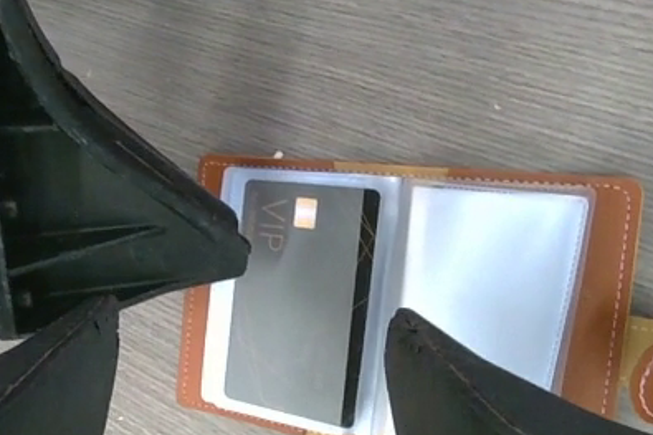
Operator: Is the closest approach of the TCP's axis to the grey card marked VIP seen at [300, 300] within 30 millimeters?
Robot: No.
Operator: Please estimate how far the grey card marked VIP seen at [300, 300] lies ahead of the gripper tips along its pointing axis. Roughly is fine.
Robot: 5 centimeters.
